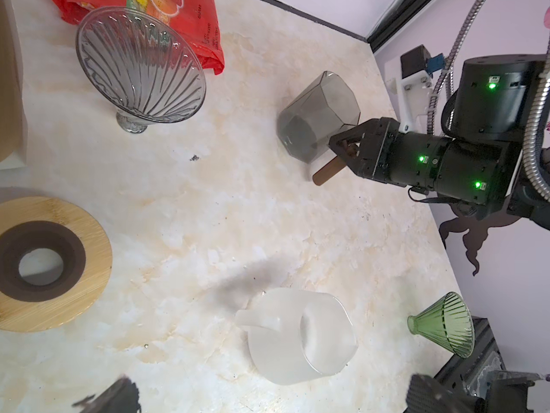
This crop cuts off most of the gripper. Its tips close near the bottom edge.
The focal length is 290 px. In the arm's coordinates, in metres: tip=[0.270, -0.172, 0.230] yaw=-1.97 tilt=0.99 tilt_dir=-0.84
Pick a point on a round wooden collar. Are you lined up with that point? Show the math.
Round wooden collar: pixel (26, 224)
Going straight down, the gripper lands at: (136, 374)
Offset right in the image ≈ -0.103 m
Offset up in the image ≈ 0.105 m
Image right, in the arm's axes = (cos(yaw), sin(yaw)) = (cos(-1.97), sin(-1.97)) = (-0.389, -0.921)
Image up, in the arm's axes = (-sin(yaw), cos(yaw)) = (0.921, -0.389)
Move = offset right × image right + offset up × image up = -0.103 × (-0.389, -0.921) + 0.105 × (0.921, -0.389) = (0.137, 0.054) m
Target = tip + move = (0.270, -0.172) + (0.137, 0.054) = (0.407, -0.118) m
Length of the move = √(0.137² + 0.054²) = 0.147 m
Lined up (within 0.02 m)? 0.147 ≥ 0.02, so no
